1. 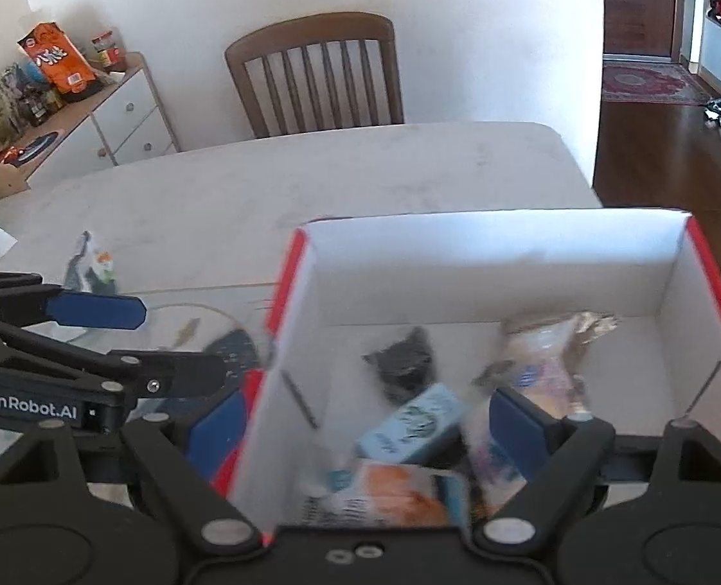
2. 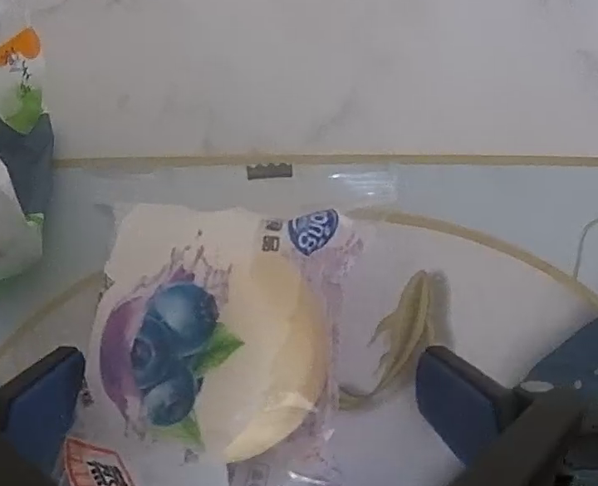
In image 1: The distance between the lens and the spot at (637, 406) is thirty centimetres.
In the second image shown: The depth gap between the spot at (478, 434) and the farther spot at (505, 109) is ten centimetres.
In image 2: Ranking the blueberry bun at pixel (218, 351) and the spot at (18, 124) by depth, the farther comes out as the spot at (18, 124).
